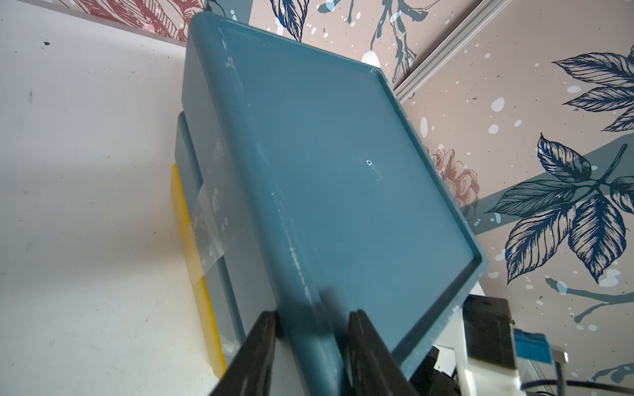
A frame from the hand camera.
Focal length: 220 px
Is the box near (330, 178) beyond where the jaws end up after a 11 cm advance along their pointing direction? Return a boolean.
Answer:
false
Up or down in the image to point at the box near (330, 178)? Tell me briefly.
Answer:
In the picture, up.
